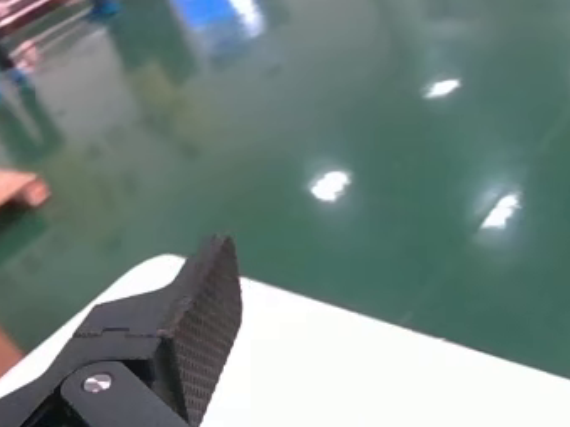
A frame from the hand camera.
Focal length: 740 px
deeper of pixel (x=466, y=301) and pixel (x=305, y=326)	pixel (x=466, y=301)
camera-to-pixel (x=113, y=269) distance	2.749 m
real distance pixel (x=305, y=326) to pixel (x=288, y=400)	0.089 m
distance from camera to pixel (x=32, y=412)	0.105 m
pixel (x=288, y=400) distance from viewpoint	0.657 m
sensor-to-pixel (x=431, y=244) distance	2.001 m
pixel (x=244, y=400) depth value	0.686 m
